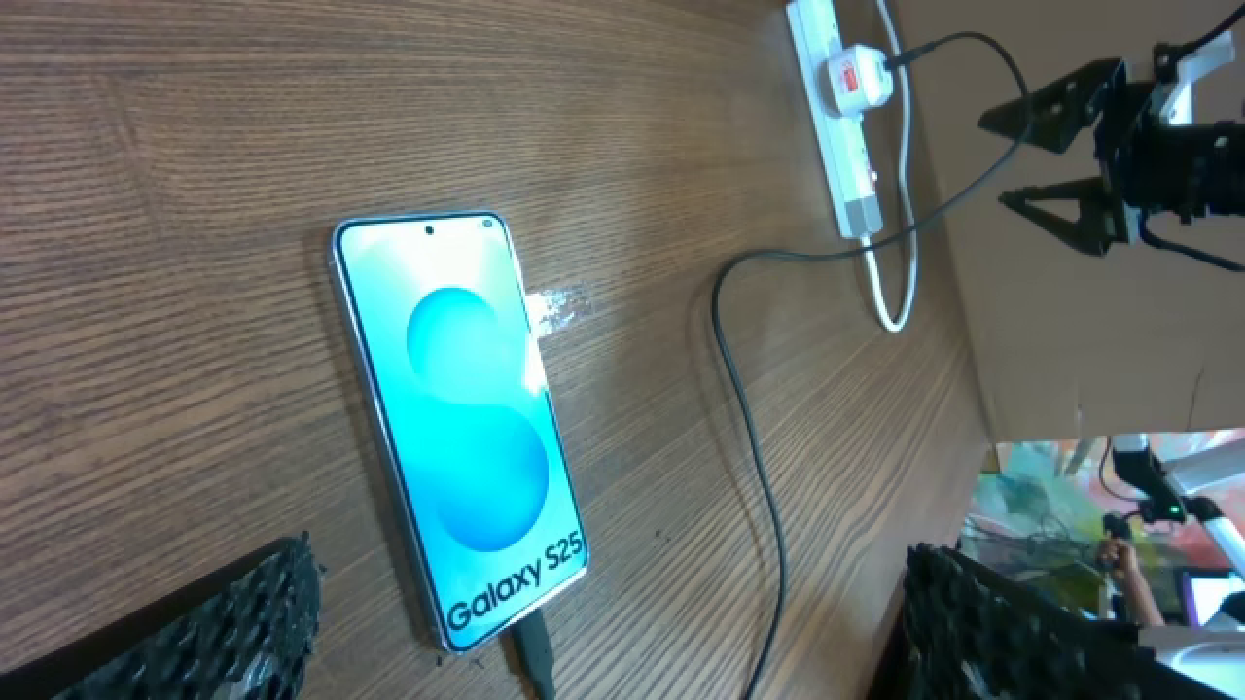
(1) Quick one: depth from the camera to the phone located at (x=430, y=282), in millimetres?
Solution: The depth is 216 millimetres.
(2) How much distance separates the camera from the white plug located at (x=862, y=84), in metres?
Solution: The white plug located at (x=862, y=84) sits about 0.492 metres away.
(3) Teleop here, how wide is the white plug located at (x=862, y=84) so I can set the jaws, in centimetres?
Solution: Just about 5.0 centimetres.
